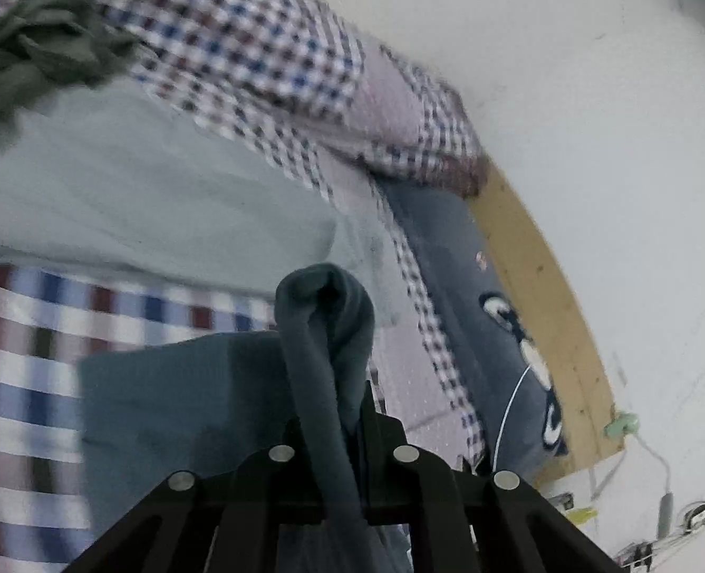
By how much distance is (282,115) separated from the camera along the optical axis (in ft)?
2.027

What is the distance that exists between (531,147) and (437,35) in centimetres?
59.0

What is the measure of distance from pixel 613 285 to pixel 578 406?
427 millimetres

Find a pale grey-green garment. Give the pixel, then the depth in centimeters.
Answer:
(136,194), 25.9 centimeters

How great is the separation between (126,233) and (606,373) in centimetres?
119.4

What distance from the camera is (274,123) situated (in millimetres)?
596

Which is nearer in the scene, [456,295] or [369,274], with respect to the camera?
[369,274]

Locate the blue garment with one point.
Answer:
(326, 310)

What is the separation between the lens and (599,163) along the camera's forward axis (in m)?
0.929

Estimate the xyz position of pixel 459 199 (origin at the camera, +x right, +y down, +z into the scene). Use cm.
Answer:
(37.4, -30.8, 107.0)

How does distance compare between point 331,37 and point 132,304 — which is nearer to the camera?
point 132,304

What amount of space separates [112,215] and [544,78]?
5.582 ft

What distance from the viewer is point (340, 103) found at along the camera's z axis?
0.643 metres

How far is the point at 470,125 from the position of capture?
0.971 m

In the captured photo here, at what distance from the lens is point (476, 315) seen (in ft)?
2.583

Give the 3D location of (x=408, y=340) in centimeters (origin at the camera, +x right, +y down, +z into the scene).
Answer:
(11.4, 10.9, 64.7)

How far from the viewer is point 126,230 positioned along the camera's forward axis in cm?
23.1

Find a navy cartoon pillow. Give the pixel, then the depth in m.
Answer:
[499,316], 0.795 m

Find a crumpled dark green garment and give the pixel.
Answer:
[4, 62]

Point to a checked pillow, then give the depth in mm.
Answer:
(252, 46), 468 mm

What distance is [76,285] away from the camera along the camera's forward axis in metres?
0.191

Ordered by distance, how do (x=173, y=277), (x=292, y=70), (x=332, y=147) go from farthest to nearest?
(x=332, y=147), (x=292, y=70), (x=173, y=277)
